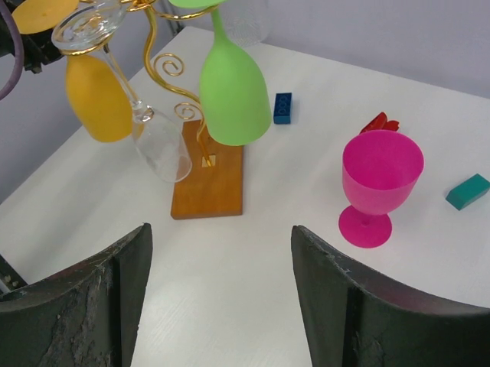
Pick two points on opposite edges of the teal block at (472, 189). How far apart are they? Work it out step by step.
Actual size ~ 5.6 cm
Edge pixels: (451, 203), (486, 180)
Size in the image = sqrt((486 - 451)**2 + (203 - 180)**2) = 42 px
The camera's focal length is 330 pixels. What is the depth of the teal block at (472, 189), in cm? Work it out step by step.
Depth = focal length * actual size / size in the image = 330 * 5.6 / 42 = 44.0 cm
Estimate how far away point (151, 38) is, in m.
0.40
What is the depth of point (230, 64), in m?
0.33
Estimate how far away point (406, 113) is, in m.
0.59
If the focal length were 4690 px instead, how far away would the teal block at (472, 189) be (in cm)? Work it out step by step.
Depth = focal length * actual size / size in the image = 4690 * 5.6 / 42 = 625.3 cm
